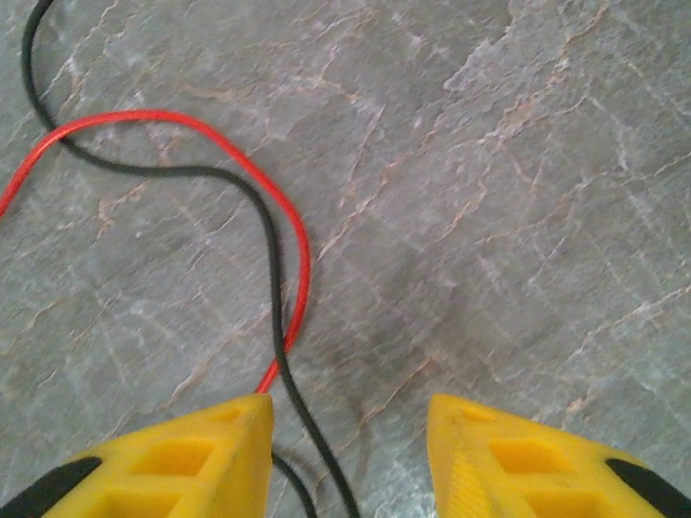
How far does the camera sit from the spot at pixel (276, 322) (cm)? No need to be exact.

about 14 centimetres

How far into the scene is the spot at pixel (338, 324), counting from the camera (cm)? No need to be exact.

about 14 centimetres

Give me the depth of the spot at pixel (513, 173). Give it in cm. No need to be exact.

about 13 centimetres

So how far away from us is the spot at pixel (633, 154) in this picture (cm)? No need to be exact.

about 13 centimetres

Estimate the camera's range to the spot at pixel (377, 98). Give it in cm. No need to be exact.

about 14 centimetres

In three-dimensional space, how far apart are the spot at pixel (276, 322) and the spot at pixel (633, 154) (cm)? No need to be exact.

about 12 centimetres

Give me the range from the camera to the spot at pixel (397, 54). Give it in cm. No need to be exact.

about 14 centimetres

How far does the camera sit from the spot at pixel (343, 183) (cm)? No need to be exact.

about 14 centimetres

